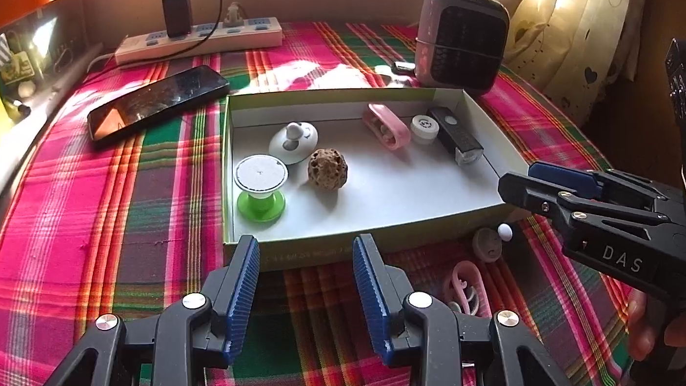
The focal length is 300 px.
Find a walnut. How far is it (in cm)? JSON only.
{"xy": [328, 170], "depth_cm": 20.5}
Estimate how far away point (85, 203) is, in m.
0.20
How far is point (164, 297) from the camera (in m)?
0.16
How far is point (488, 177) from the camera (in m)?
0.24
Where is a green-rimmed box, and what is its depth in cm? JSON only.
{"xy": [409, 196], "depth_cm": 22.2}
